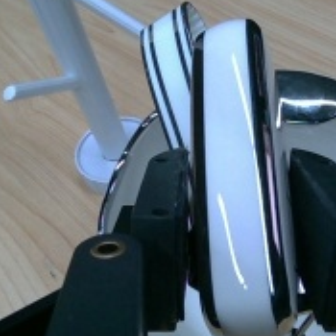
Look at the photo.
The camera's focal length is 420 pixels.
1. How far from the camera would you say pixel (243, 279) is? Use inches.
Around 3.0 in.
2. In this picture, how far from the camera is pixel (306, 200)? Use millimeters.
85 mm from the camera.
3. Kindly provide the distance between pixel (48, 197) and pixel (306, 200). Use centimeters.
Close to 23.9 cm.
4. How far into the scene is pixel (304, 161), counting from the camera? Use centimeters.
Looks like 9.3 cm.
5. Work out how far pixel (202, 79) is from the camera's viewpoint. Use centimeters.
I'd say 9.5 cm.
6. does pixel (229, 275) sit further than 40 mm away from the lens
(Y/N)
Y
